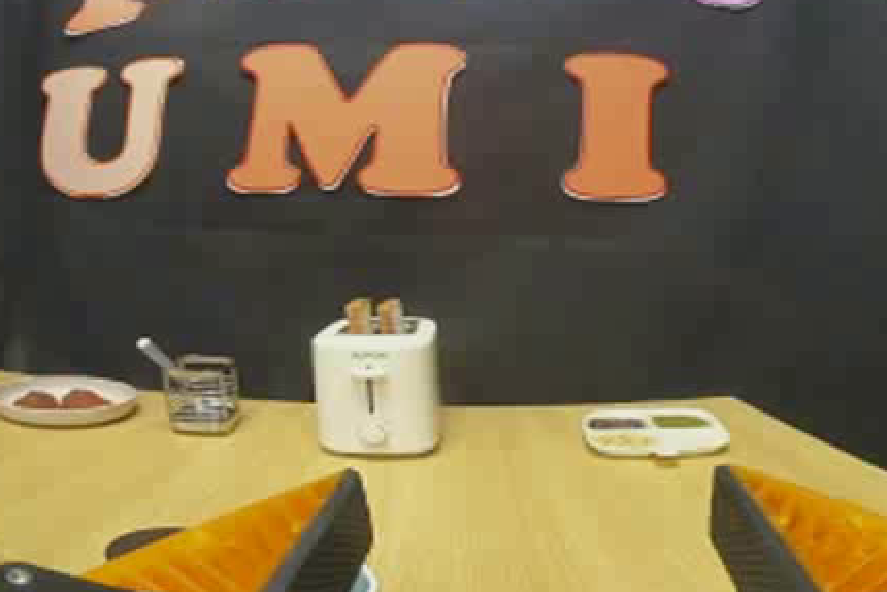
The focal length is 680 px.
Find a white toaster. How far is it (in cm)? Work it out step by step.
Location: (376, 366)
Edge pixels: (313, 391), (437, 384)
Size in the image = sqrt((437 - 313)^2 + (391 - 384)^2) = 124 px
Physical size: about 12.6 cm
Depth = focal length * physical size / size in the image = 680 * 12.6 / 124 = 69.1 cm
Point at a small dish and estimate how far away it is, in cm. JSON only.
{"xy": [9, 401], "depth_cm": 66.2}
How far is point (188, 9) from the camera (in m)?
0.95
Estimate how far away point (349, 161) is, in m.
0.94
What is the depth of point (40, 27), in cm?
94.1
